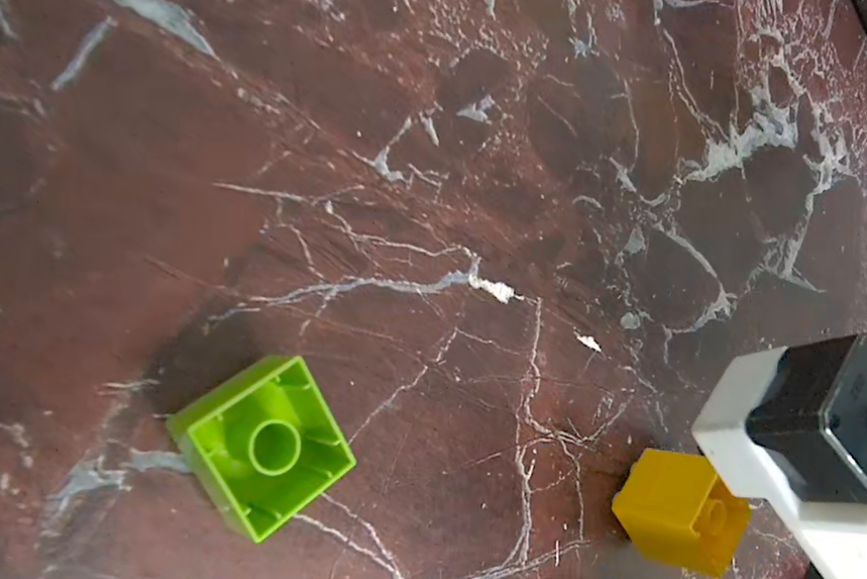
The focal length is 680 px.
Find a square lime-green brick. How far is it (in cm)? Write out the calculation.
Position in the image: (263, 441)
Opposite edges: (226, 380), (305, 505)
Apparent span = √((305 − 226)² + (505 − 380)²) = 148 px
Real span ≈ 3.5 cm
Depth = focal length × real span / apparent span = 680 × 3.5 / 148 = 16.1 cm
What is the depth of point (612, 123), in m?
0.278
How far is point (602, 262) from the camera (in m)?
0.279
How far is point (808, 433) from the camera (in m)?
0.171
